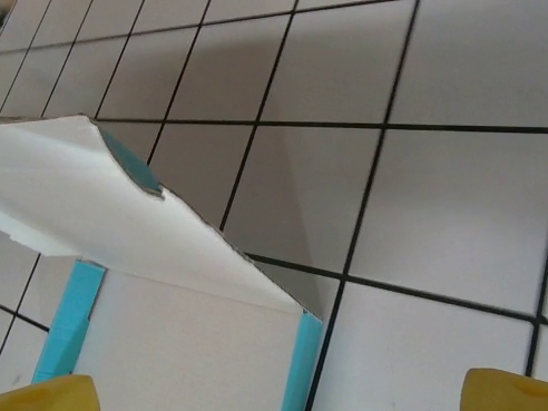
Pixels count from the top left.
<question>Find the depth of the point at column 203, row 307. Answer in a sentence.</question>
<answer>The point at column 203, row 307 sits 297 mm from the camera.</answer>
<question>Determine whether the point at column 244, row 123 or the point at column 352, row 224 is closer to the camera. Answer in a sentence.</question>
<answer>Of the point at column 352, row 224 and the point at column 244, row 123, the one nearer the lens is the point at column 352, row 224.</answer>
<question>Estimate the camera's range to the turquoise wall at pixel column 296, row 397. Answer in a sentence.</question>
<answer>Relative to the camera, the turquoise wall at pixel column 296, row 397 sits at a depth of 239 mm.</answer>
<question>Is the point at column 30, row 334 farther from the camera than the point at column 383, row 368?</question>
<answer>Yes.</answer>
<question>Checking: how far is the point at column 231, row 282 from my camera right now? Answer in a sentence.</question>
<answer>The distance between the lens and the point at column 231, row 282 is 233 mm.</answer>
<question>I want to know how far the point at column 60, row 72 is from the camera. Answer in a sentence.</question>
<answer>Relative to the camera, the point at column 60, row 72 sits at a depth of 512 mm.</answer>
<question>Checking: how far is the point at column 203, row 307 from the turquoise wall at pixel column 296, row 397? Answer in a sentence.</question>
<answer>The turquoise wall at pixel column 296, row 397 lies at a distance from the point at column 203, row 307 of about 92 mm.</answer>
